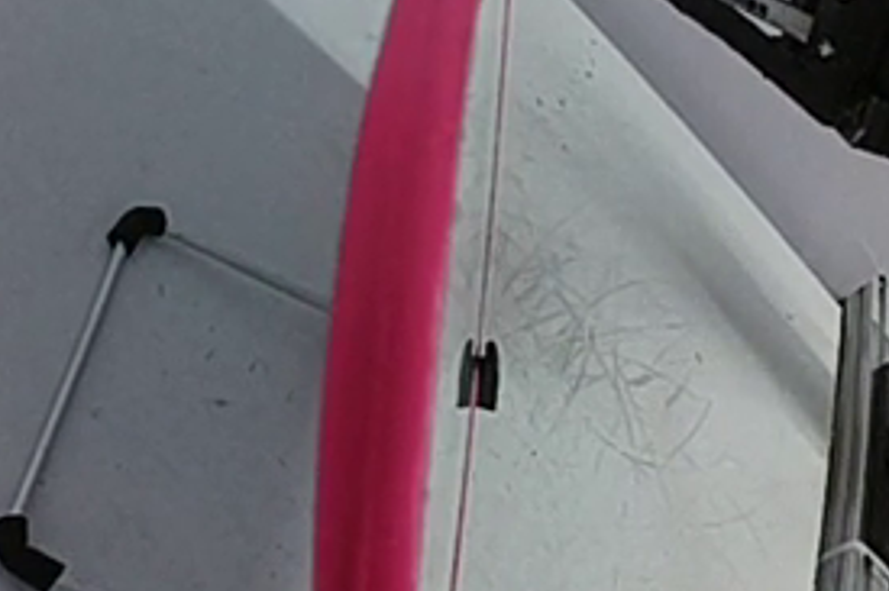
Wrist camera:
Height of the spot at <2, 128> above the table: 0.0 cm
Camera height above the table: 30.2 cm
